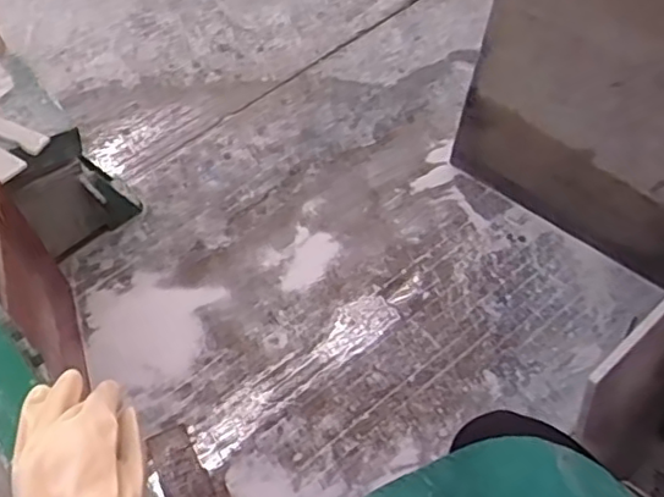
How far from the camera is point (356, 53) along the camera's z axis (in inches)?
70.87

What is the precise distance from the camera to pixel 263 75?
1.766 meters

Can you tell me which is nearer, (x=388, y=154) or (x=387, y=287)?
(x=387, y=287)

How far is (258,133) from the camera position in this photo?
162.9 centimetres

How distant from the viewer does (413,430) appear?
1.301 m

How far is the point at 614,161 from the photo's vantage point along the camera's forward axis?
1304 mm

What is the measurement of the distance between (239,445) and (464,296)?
1.770 feet

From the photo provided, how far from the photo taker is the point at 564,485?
55.1cm

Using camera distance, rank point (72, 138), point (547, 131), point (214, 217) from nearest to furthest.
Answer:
point (72, 138) → point (547, 131) → point (214, 217)

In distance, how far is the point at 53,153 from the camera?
1195mm

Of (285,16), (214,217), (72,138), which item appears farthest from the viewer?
(285,16)

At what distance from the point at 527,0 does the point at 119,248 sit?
0.947 meters

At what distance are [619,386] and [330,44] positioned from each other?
1.099 meters

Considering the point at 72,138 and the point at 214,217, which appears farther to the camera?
the point at 214,217

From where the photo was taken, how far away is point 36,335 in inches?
41.32

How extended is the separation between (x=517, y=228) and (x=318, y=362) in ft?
1.739

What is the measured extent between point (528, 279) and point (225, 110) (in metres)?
0.807

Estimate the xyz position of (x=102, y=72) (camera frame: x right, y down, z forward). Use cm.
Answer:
(-60.2, -46.1, 173.8)

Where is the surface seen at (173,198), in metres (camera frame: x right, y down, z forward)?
(-0.363, -0.115, 1.537)

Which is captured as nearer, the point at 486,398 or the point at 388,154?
the point at 486,398

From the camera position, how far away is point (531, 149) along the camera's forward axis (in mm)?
1424

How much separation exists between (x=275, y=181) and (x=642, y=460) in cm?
91.5

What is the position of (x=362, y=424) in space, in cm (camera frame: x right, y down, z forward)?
(5.4, 32.7, 130.0)
